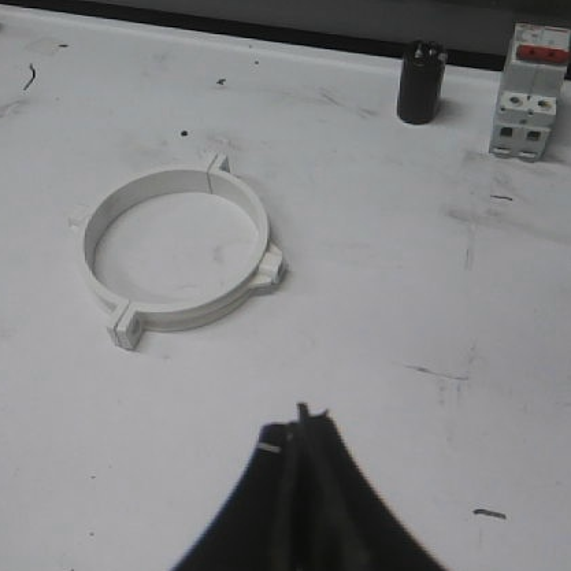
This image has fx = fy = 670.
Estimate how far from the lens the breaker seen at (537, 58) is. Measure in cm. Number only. 42.9
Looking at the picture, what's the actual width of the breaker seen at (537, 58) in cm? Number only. 3.7
